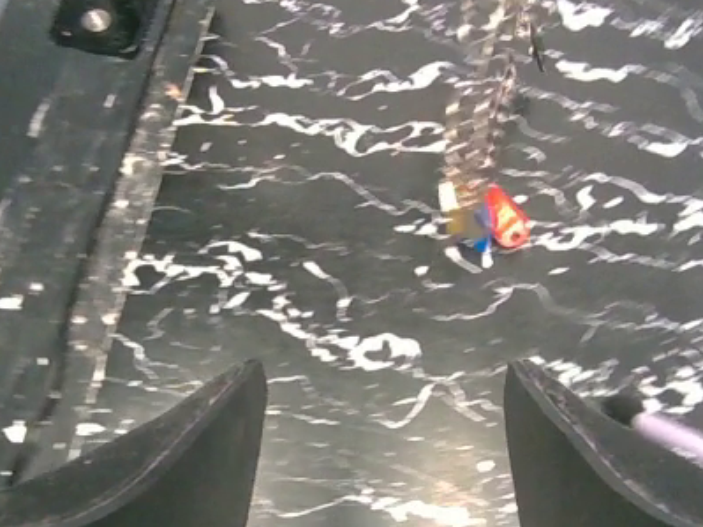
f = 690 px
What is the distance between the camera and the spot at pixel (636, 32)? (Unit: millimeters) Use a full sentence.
Along the camera's viewing axis, the spot at pixel (636, 32) is 542 mm out.
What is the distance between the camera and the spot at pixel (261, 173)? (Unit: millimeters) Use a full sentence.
Along the camera's viewing axis, the spot at pixel (261, 173) is 503 mm out.
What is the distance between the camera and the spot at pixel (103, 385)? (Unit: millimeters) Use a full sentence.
Along the camera's viewing axis, the spot at pixel (103, 385) is 452 mm out.
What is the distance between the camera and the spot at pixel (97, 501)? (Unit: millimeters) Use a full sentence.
Along the camera's viewing axis, the spot at pixel (97, 501) is 76 mm out.
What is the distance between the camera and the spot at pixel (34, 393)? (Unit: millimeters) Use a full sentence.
Along the camera's viewing axis, the spot at pixel (34, 393) is 455 mm out.
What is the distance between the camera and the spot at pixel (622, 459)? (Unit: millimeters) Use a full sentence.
Along the camera's viewing axis, the spot at pixel (622, 459) is 88 mm out.
